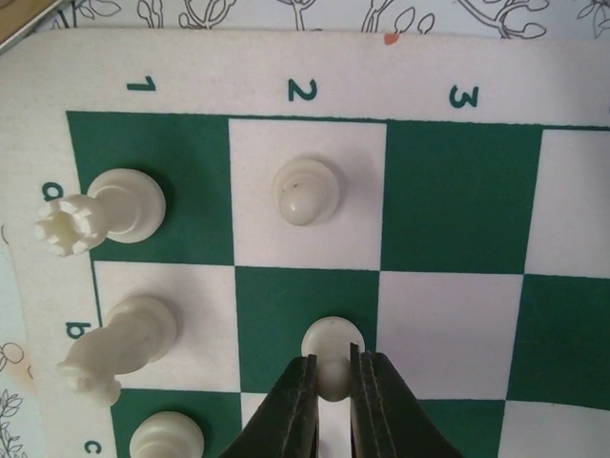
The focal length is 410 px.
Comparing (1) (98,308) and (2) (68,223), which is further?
(1) (98,308)

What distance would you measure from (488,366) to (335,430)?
1.83 inches

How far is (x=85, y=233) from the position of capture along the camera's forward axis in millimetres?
79

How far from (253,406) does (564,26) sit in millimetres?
124

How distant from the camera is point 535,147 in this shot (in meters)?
0.093

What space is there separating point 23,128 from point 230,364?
3.05 inches

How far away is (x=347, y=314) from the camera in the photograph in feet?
0.351

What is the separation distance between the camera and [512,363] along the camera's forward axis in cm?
10.6

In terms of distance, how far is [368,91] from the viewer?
0.094 metres

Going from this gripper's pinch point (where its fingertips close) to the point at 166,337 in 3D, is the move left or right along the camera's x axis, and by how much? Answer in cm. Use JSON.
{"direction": "left", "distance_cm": 4.4}

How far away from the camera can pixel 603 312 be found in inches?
3.98

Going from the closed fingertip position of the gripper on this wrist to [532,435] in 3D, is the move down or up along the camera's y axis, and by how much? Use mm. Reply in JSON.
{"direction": "down", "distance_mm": 24}

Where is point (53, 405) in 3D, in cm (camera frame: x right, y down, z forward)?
(-7.2, 5.0, 12.1)

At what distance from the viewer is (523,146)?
94 mm

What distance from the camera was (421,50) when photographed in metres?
0.091

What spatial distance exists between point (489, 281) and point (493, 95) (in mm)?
46

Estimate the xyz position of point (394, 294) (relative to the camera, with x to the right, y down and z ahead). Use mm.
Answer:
(23, 17, 105)

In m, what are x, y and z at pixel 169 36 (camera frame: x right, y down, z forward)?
(-0.031, -0.044, 0.095)

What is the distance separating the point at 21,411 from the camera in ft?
0.405

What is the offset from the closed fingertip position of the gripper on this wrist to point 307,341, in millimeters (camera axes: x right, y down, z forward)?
(-8, -6, 10)

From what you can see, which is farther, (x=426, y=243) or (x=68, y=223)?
(x=426, y=243)

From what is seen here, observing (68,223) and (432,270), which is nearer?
(68,223)

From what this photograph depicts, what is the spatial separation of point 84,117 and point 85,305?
0.049 meters

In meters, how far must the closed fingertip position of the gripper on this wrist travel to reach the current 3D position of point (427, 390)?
0.031

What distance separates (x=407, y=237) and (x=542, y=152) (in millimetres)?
38
